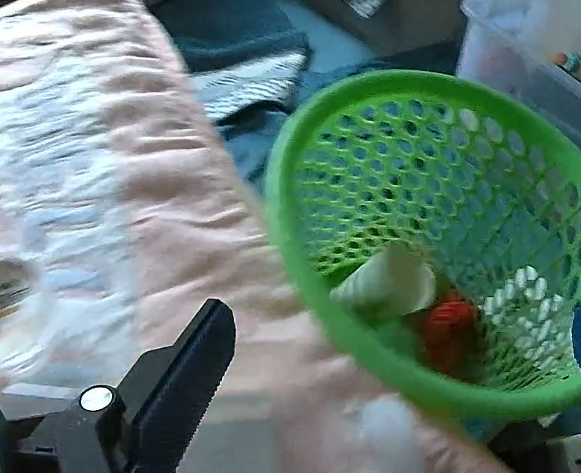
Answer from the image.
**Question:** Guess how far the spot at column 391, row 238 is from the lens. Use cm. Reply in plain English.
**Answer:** The depth is 48.2 cm.

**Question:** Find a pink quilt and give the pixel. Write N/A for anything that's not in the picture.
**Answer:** column 50, row 149

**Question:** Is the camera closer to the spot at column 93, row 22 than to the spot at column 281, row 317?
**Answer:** no

